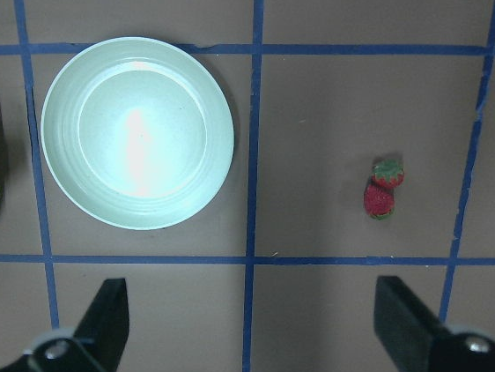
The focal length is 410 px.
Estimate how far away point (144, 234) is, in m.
0.479
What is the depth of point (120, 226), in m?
0.446
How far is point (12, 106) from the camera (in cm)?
43.8
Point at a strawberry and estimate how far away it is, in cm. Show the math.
Location: (387, 175)
Opposite edges: (372, 174), (403, 174)
Apparent size = 403 - 372 = 31 px
True size ≈ 3.1 cm
Distance = focal length * true size / apparent size = 410 * 3.1 / 31 = 41.0 cm
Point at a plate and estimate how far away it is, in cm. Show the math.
Location: (138, 129)
Opposite edges: (40, 133), (232, 133)
Apparent size = 232 - 40 = 192 px
True size ≈ 19.6 cm
Distance = focal length * true size / apparent size = 410 * 19.6 / 192 = 41.9 cm
